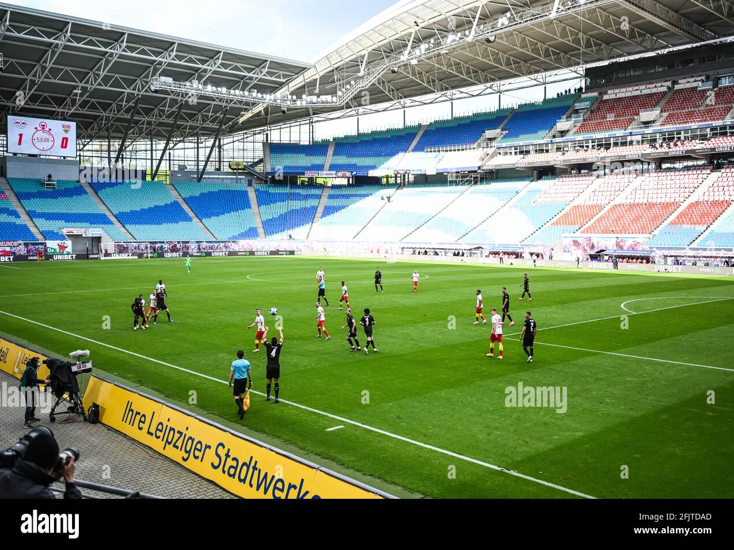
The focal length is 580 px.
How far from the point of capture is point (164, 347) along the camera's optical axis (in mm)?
20536

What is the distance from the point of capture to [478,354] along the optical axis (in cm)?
1943

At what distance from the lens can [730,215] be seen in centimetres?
5386

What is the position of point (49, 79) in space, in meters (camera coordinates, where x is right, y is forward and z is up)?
(-33.48, 61.26, 20.64)

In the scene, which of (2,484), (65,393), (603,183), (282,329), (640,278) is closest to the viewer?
(2,484)

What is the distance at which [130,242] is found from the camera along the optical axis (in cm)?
7252

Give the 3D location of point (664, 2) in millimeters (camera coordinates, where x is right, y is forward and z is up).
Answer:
(26907, 52668, 24641)

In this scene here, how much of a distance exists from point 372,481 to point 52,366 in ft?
27.0

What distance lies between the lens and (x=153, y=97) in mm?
73836

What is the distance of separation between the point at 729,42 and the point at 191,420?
74.9m

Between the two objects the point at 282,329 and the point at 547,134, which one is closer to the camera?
the point at 282,329

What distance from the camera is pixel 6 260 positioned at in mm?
61723

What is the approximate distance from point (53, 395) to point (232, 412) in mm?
5110

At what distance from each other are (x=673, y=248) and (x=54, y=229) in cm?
6686

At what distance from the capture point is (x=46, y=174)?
252 feet

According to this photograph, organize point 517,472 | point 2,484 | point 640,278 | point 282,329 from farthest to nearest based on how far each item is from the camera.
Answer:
1. point 640,278
2. point 282,329
3. point 517,472
4. point 2,484

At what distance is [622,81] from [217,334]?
69.2 meters

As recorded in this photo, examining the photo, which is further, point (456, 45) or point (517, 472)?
point (456, 45)

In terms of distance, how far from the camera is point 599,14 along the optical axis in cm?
5454

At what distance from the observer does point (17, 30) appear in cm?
5102

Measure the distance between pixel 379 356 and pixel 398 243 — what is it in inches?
2206

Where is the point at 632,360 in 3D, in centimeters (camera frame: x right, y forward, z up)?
(845, 1854, -272)

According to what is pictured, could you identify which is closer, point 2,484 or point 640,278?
point 2,484
